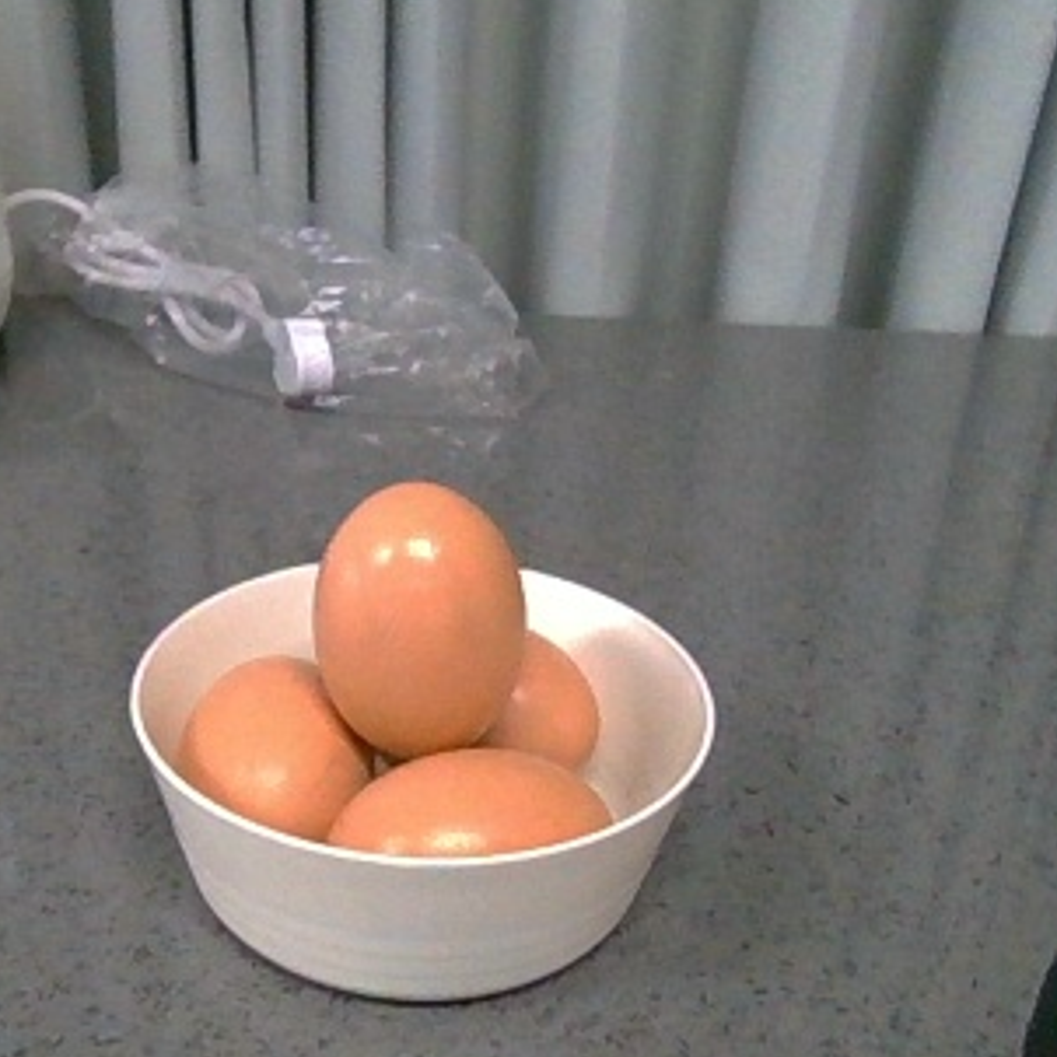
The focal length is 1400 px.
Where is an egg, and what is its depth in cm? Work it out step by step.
Position in the image: (421, 603)
Opposite edges: (418, 481), (418, 754)
Apparent size = 754 − 481 = 273 px
Actual size ≈ 5.3 cm
Distance = focal length × actual size ÷ apparent size = 1400 × 5.3 ÷ 273 = 27.2 cm
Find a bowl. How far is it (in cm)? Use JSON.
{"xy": [414, 929], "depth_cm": 24.8}
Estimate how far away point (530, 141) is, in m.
0.67
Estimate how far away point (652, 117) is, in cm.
65.2
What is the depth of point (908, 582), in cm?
43.2
